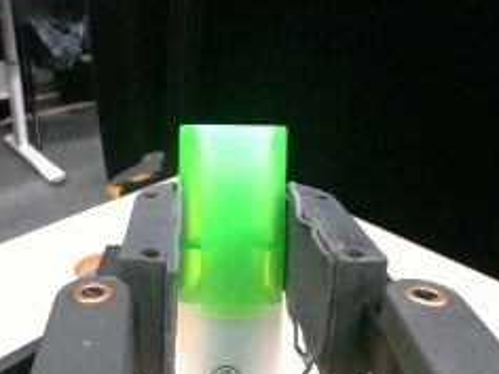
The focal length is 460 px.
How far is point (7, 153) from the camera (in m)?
2.12
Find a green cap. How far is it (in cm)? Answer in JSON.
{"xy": [231, 153], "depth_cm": 9.7}
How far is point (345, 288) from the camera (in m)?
0.08
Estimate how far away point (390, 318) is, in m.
0.07
